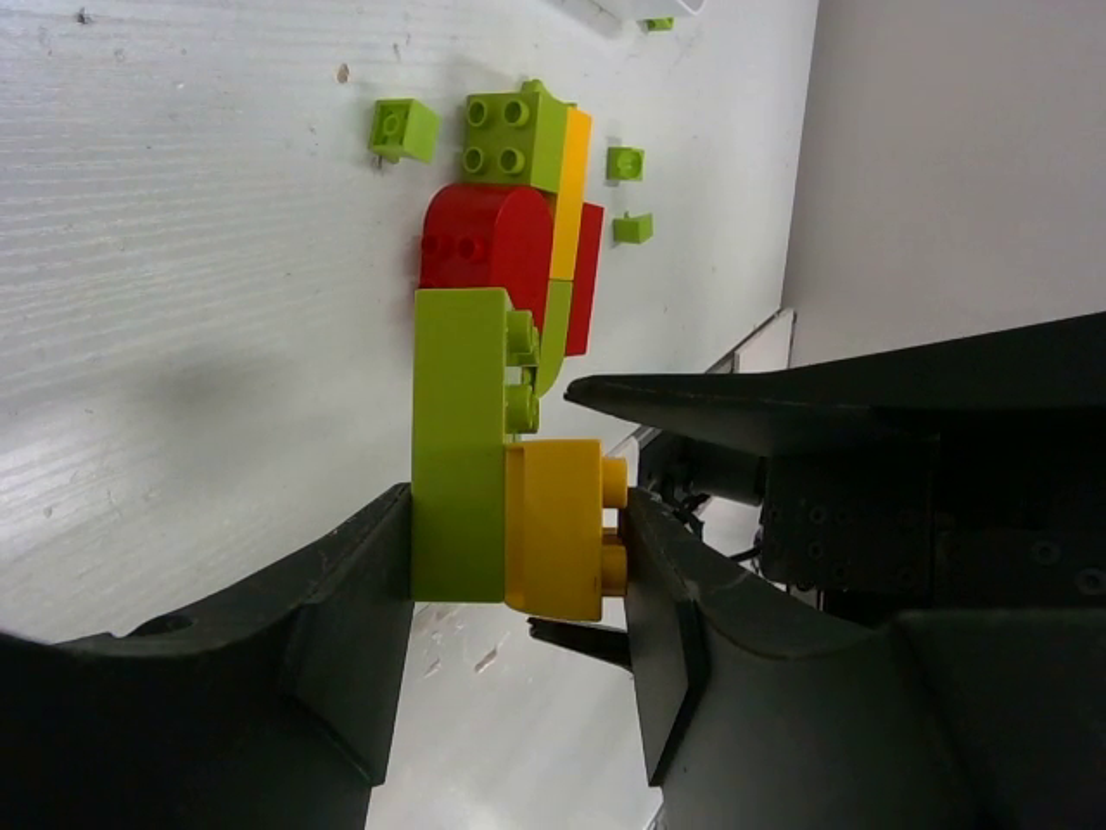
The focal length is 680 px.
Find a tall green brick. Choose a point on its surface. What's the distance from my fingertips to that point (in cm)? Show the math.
Where the fingertips would meet: pixel (530, 498), depth ≈ 14.9 cm
Tall green brick: pixel (512, 128), depth ≈ 23.9 cm
Ahead = object depth - fingertip depth = 23.9 - 14.9 = 9.0 cm
Right of the fingertips ≈ -1.0 cm
Down from the fingertips ≈ -12.1 cm
Distance = sqrt(ahead^2 + right^2 + down^2) = sqrt(9.0^2 + (-1.0)^2 + (-12.1)^2) = 15.1 cm
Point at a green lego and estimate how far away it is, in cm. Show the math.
Pixel: (405, 125)
Edges: (373, 125), (436, 136)
Apparent size = sqrt((436 - 373)^2 + (136 - 125)^2) = 64 px
Physical size ≈ 2.0 cm
Depth = focal length * physical size / apparent size = 680 * 2.0 / 64 = 21.2 cm
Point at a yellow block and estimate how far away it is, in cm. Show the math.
Pixel: (565, 562)
Edges: (565, 441), (565, 618)
Apparent size = 618 - 441 = 177 px
Physical size ≈ 3.2 cm
Depth = focal length * physical size / apparent size = 680 * 3.2 / 177 = 12.3 cm
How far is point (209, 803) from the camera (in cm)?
6.0
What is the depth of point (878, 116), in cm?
63.9
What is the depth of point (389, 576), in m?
0.114
